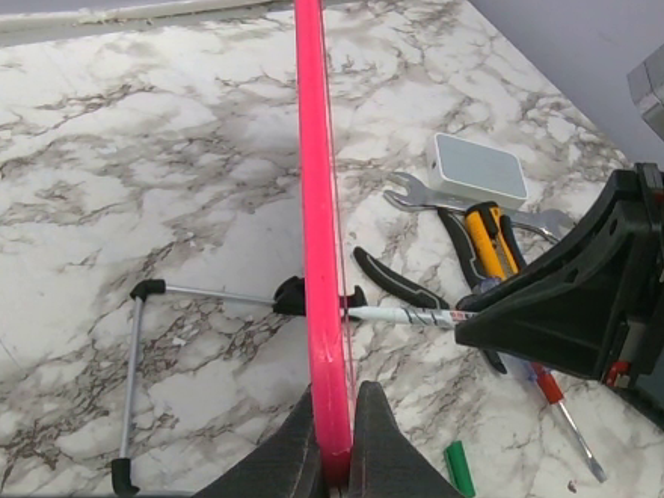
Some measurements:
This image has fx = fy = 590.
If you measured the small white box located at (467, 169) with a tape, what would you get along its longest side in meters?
0.106 meters
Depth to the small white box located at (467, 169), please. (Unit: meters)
0.595 meters
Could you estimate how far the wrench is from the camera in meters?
0.635 meters
